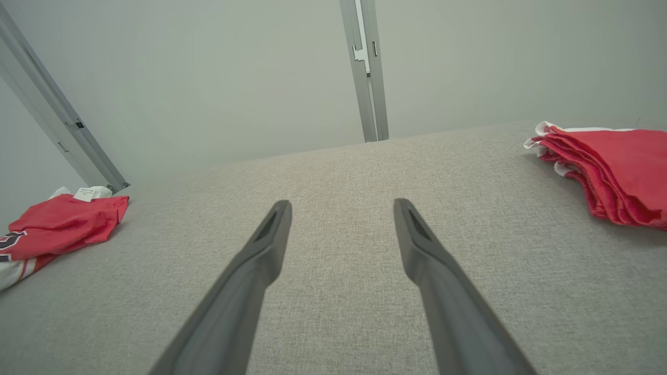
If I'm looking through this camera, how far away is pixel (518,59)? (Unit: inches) 24.4
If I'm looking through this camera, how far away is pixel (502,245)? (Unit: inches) 8.7
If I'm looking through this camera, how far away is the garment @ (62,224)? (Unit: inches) 14.6
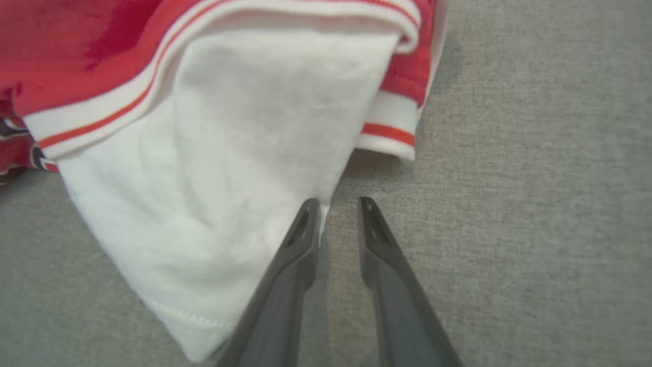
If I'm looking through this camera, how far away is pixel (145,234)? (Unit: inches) 3.7
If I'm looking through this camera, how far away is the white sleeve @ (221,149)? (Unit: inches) 3.5
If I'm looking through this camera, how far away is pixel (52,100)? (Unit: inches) 4.3
